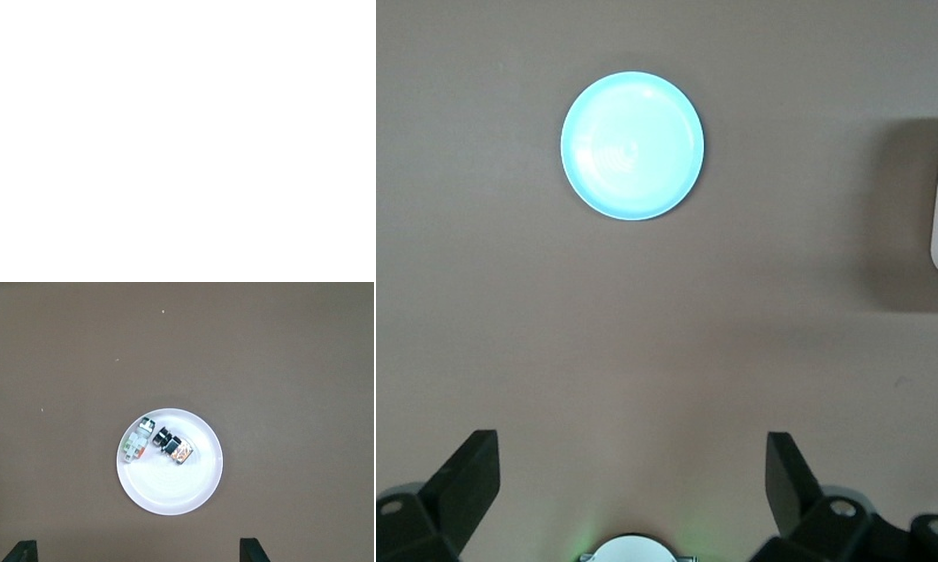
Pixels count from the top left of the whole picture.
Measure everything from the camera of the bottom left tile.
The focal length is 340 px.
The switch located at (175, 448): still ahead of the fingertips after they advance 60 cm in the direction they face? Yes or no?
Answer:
no
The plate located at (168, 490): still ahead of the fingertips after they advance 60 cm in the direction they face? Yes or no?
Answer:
no
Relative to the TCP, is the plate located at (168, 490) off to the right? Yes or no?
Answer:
yes
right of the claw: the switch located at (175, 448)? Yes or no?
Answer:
yes
